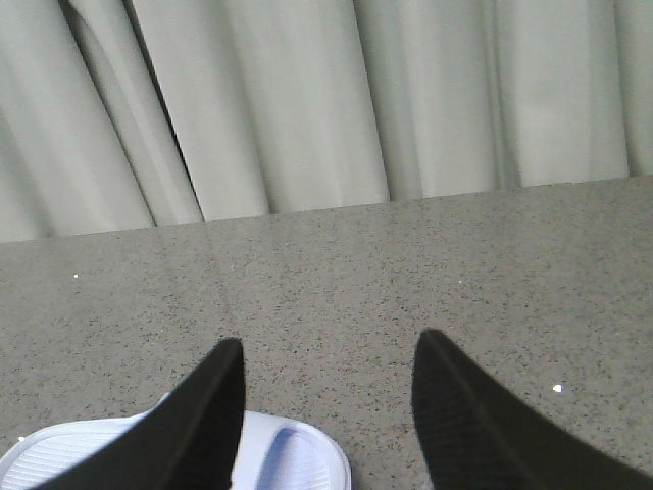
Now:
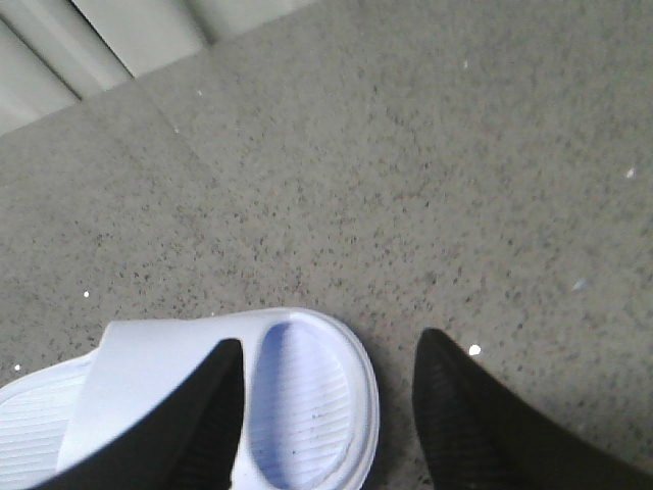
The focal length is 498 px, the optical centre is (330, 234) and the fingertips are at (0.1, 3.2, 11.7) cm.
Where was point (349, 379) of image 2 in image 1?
[332, 478]
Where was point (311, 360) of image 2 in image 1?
[305, 462]
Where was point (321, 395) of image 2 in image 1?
[307, 488]
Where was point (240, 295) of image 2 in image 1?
[255, 406]
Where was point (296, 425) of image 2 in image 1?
out of view
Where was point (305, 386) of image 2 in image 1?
[296, 480]
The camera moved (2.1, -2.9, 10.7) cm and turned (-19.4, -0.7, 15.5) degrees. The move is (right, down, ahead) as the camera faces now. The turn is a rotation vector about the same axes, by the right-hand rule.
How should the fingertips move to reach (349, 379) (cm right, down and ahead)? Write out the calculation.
Same point in image 1: (332, 478)
Lens distortion: small
Without the rotation = (332, 478) rotated by (19.4, 0.7, -15.5) degrees = (375, 285)
Parallax in y = 285 − 379 = -94 px
Pixels from centre = 285 − 234 = 51 px
Depth = (focal length × move down − pixels from centre × move ahead) ÷ parallax = (498 × (-2.9) − 51 × 10.7) ÷ (-94) = (-1444.2 − 545.7) ÷ (-94) = -1989.9 ÷ (-94) = 21.2 cm
Right of the camera = (x − centre x) × depth ÷ focal length = (349 − 330) × 21.2 ÷ 498 = 0.8 cm
Down from the camera = (y − centre y) × depth ÷ focal length = (379 − 234) × 21.2 ÷ 498 = 6.2 cm
From the fingertips = (right, down, depth) − fingertips = (0.8, 6.2, 21.2) − (0.1, 3.2, 11.7) = (0.7, 3.0, 9.5) cm
Between the fingers? no
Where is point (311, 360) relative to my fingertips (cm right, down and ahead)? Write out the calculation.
Same point in image 1: (305, 462)
Lens distortion: small
Without the rotation = (305, 462) rotated by (19.4, 0.7, -15.5) degrees = (348, 279)
Parallax in y = 279 − 360 = -81 px
Pixels from centre = 279 − 234 = 45 px
Depth = (focal length × move down − pixels from centre × move ahead) ÷ parallax = (498 × (-2.9) − 45 × 10.7) ÷ (-81) = (-1444.2 − 481.5) ÷ (-81) = -1925.7 ÷ (-81) = 23.8 cm
Right of the camera = (x − centre x) × depth ÷ focal length = (311 − 330) × 23.8 ÷ 498 = -0.9 cm
Down from the camera = (y − centre y) × depth ÷ focal length = (360 − 234) × 23.8 ÷ 498 = 6.0 cm
From the fingertips = (right, down, depth) − fingertips = (-0.9, 6.0, 23.8) − (0.1, 3.2, 11.7) = (-1.0, 2.8, 12.1) cm
Between the fingers? no
